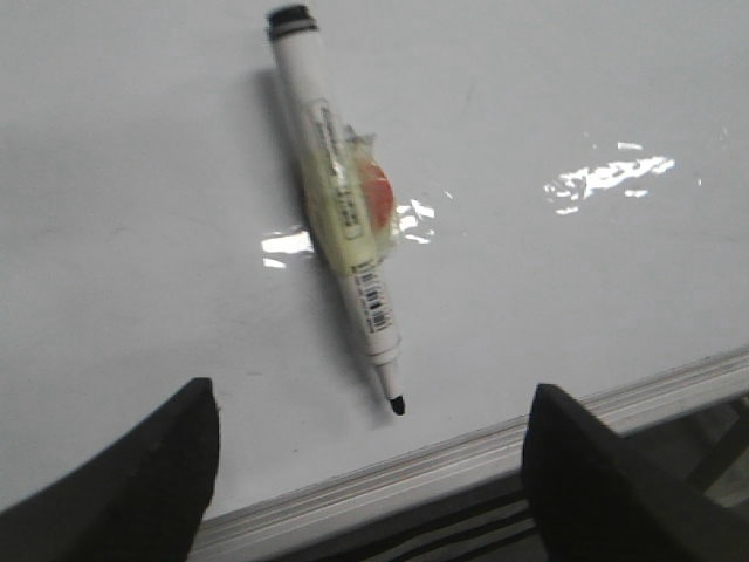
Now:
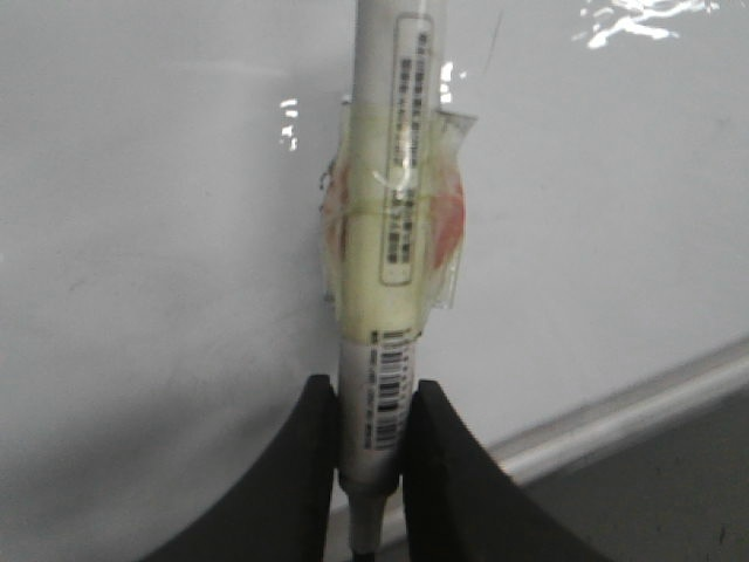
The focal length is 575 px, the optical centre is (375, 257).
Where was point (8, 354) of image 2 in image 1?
[59, 281]
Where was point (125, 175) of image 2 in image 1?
[183, 155]
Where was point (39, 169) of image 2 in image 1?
[121, 140]
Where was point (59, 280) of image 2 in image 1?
[114, 227]
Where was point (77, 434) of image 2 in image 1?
[97, 362]
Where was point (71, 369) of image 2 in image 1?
[106, 303]
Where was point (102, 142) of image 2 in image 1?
[171, 128]
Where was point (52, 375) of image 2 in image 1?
[89, 305]
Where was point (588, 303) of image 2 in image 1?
[522, 316]
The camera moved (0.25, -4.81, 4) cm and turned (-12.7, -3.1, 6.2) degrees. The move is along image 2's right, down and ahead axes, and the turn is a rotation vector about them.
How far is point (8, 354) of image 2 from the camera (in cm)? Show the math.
Match in image 1: (59, 281)
Lens distortion: small
Without the rotation = (59, 281) rotated by (12.7, 3.1, -6.2) degrees = (93, 186)
Parallax in y = 186 - 354 = -168 px
Pixels from centre = 186 - 257 = -71 px
Depth = (focal length * move down - pixels from centre * move ahead) / parallax = (575 * (-4.81) - (-71) * 4) / (-168) = (-2765.75 - (-284)) / (-168) = -2481.75 / (-168) = 14.8 cm
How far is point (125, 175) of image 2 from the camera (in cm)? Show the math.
Match in image 1: (183, 155)
Lens distortion: small
Without the rotation = (183, 155) rotated by (12.7, 3.1, -6.2) degrees = (189, 41)
Parallax in y = 41 - 175 = -134 px
Pixels from centre = 41 - 257 = -216 px
Depth = (focal length * move down - pixels from centre * move ahead) / parallax = (575 * (-4.81) - (-216) * 4) / (-134) = (-2765.75 - (-864)) / (-134) = -1901.75 / (-134) = 14.2 cm
